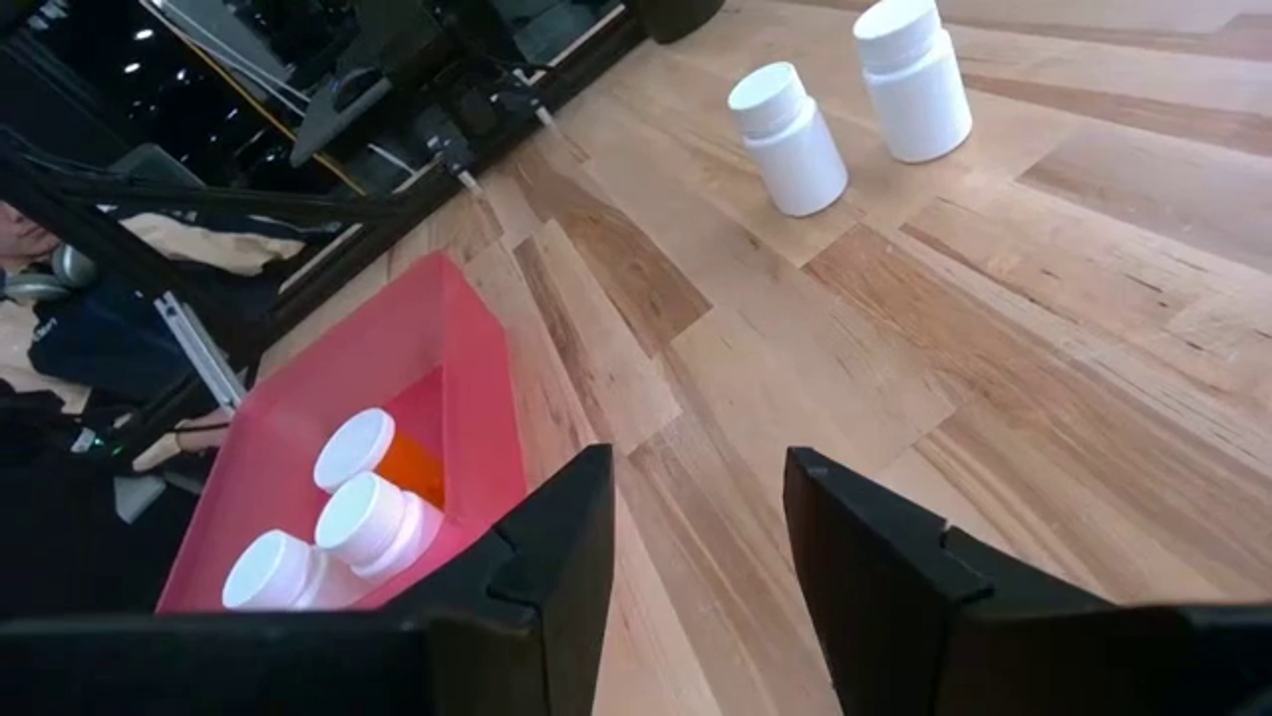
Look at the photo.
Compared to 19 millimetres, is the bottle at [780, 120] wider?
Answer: Yes
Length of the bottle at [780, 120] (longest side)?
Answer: Approximately 79 millimetres.
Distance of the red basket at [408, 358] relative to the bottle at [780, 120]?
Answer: Looks like 301 millimetres.
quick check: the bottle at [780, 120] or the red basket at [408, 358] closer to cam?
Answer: The bottle sits closer.
